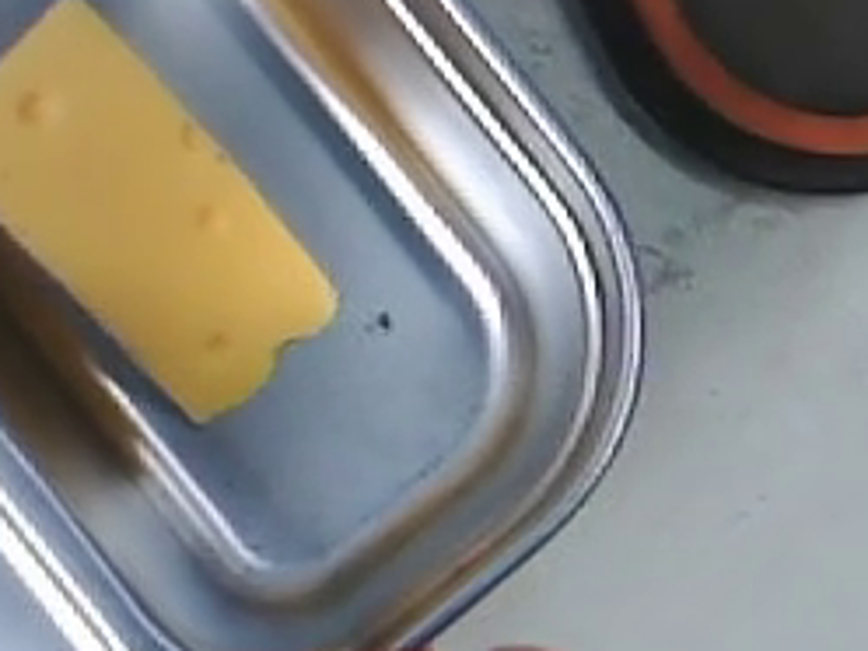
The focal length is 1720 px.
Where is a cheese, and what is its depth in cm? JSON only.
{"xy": [75, 148], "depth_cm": 25.3}
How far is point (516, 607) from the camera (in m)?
0.29
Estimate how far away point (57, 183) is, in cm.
25.3
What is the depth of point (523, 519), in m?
0.23
